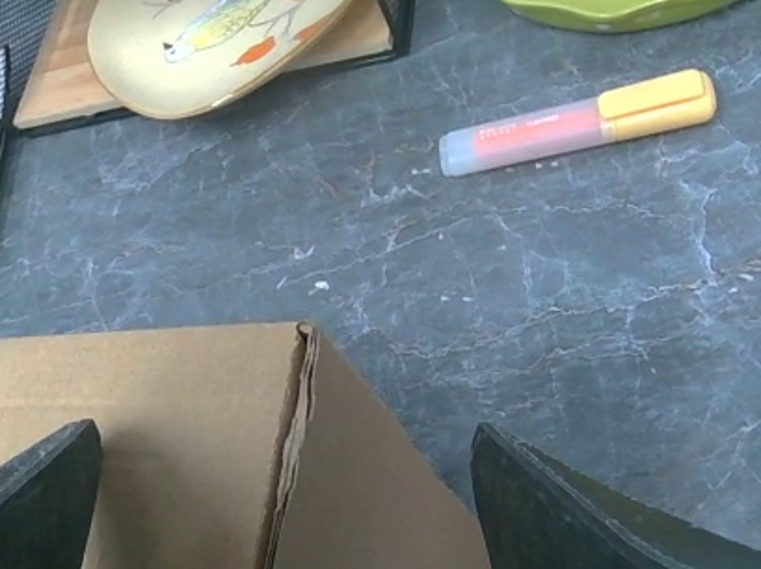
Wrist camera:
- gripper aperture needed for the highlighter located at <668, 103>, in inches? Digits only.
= 0.8
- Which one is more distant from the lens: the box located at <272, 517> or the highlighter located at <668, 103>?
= highlighter
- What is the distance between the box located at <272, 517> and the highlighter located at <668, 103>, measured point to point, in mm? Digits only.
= 271
